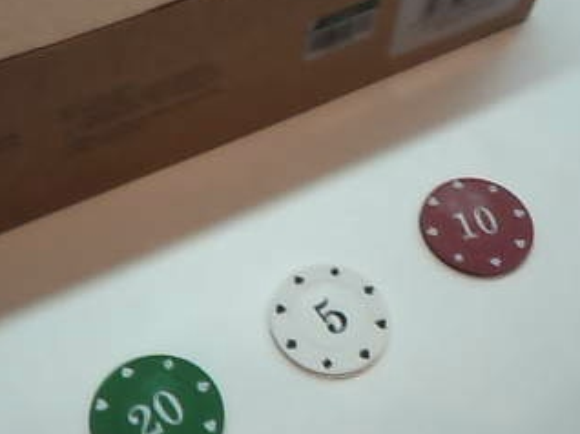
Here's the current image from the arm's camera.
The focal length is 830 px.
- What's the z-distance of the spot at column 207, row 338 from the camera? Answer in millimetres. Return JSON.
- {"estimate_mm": 249}
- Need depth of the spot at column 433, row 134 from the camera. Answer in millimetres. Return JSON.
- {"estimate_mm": 306}
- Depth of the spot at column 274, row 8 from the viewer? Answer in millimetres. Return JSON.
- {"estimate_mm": 256}
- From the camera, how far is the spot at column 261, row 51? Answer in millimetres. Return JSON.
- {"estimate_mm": 267}
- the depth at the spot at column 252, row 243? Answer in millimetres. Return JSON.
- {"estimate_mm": 270}
